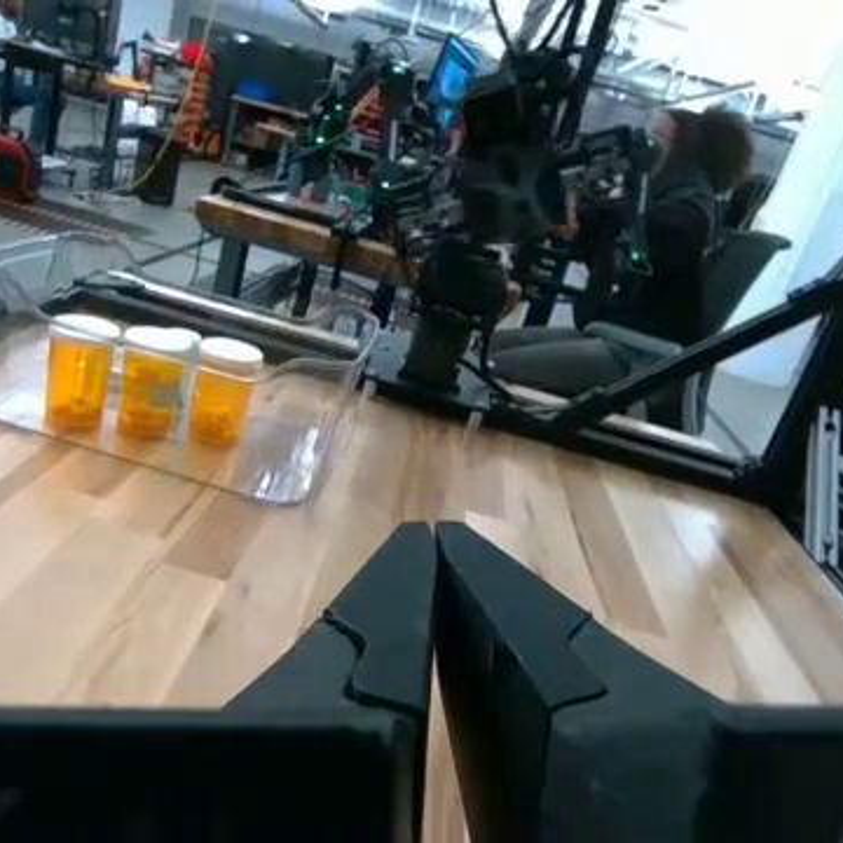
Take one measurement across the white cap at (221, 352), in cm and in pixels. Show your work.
True span ≈ 4.4 cm
Endpoints: (199, 346), (260, 364)
Apparent span = √((260 - 199)² + (364 - 346)²) = 64 px
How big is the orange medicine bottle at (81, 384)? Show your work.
True span ≈ 8.0 cm
Endpoints: (79, 430), (86, 313)
Apparent span = √((86 - 79)² + (430 - 313)²) = 117 px
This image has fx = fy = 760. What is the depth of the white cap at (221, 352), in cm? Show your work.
Depth = focal length · true span / apparent span = 760 · 4.4 / 64 = 52.3 cm
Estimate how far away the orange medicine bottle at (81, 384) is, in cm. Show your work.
Depth = focal length · true span / apparent span = 760 · 8.0 / 117 = 52.0 cm
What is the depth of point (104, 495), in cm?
45.7
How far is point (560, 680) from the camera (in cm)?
6.3
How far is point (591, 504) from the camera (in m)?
0.64
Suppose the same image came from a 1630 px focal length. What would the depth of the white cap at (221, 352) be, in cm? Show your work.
Depth = focal length · true span / apparent span = 1630 · 4.4 / 64 = 112.1 cm
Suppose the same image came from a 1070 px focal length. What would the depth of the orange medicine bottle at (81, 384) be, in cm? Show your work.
Depth = focal length · true span / apparent span = 1070 · 8.0 / 117 = 73.2 cm
